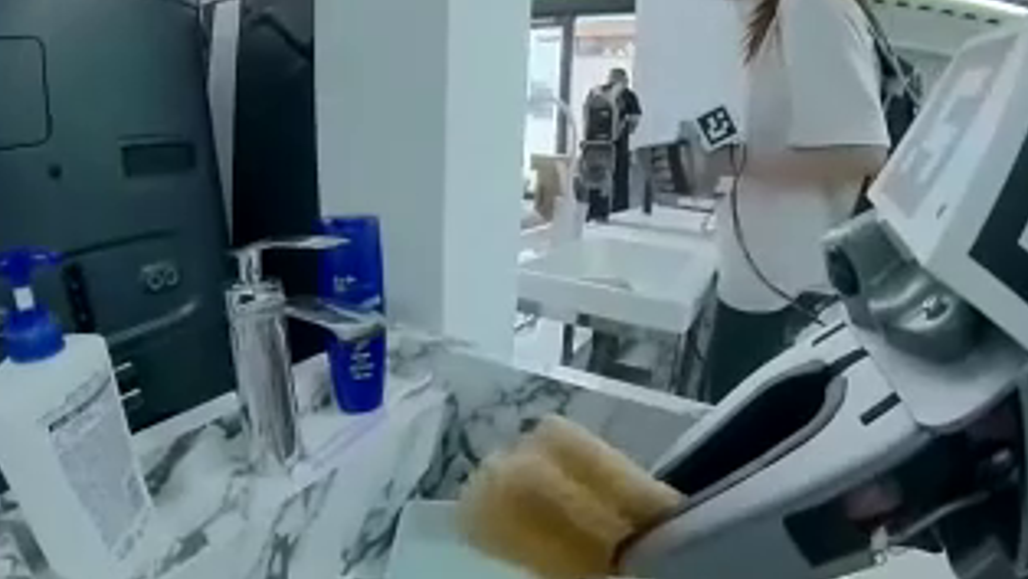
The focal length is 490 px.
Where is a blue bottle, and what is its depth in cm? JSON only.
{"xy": [348, 266], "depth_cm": 40.3}
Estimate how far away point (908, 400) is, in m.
0.10
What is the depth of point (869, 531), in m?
0.10
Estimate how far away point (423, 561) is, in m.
0.45
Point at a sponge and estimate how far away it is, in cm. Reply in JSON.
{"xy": [551, 505], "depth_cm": 15.9}
